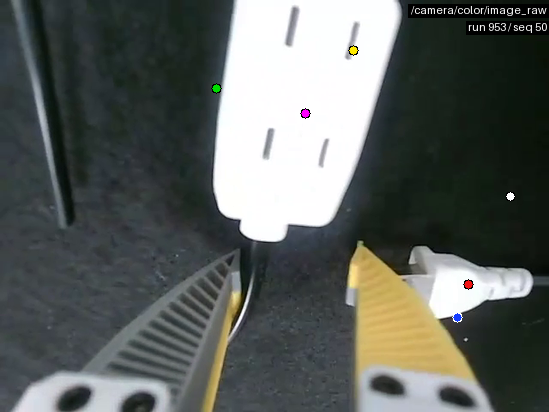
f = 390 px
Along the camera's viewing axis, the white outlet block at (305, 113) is 80 mm out.
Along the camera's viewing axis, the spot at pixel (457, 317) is 142 mm out.
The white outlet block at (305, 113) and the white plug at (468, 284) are 79 mm apart.
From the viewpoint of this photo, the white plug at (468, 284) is 119 mm away.
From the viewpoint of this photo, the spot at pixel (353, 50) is 75 mm away.
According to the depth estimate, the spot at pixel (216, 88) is 94 mm from the camera.
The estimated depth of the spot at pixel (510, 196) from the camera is 115 mm.
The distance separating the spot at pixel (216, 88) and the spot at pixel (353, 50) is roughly 35 mm.
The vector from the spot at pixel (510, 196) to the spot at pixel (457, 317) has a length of 51 mm.
